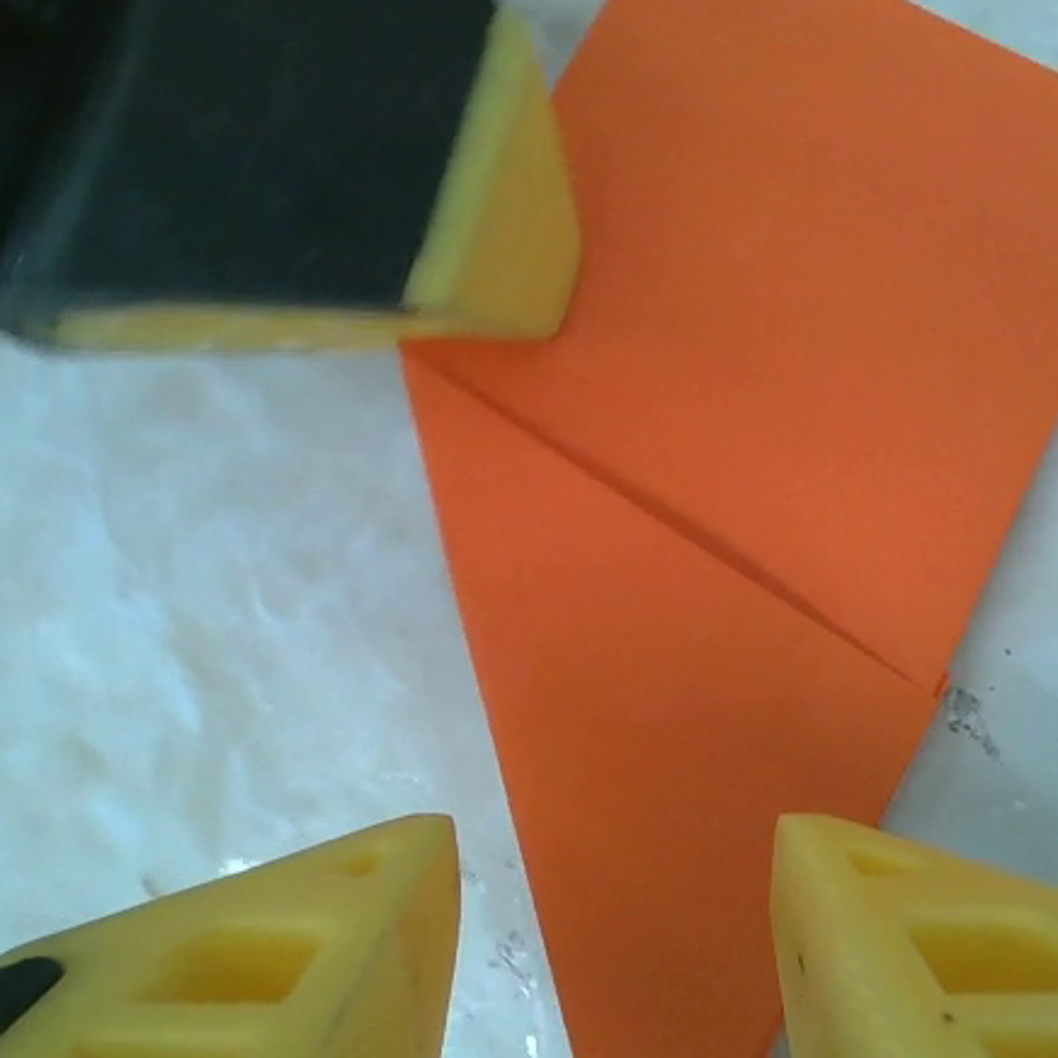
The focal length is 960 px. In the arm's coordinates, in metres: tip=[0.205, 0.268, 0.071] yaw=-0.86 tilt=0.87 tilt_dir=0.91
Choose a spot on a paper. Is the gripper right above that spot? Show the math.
Paper: pixel (809, 394)
Going straight down, the gripper lands at: (704, 872)
Offset right in the image ≈ 0.023 m
Offset up in the image ≈ 0.070 m
Image right, in the arm's axes = (cos(yaw), sin(yaw)) = (cos(-0.86), sin(-0.86)) = (0.652, -0.758)
Image up, in the arm's axes = (-sin(yaw), cos(yaw)) = (0.758, 0.652)
Move = offset right × image right + offset up × image up = 0.023 × (0.652, -0.758) + 0.070 × (0.758, 0.652) = (0.068, 0.028) m
New position = tip + move = (0.205, 0.268) + (0.068, 0.028) = (0.273, 0.296) m
Distance to move = √(0.068² + 0.028²) = 0.074 m
Lined up (within 0.02 m)? 0.074 ≥ 0.02, so no
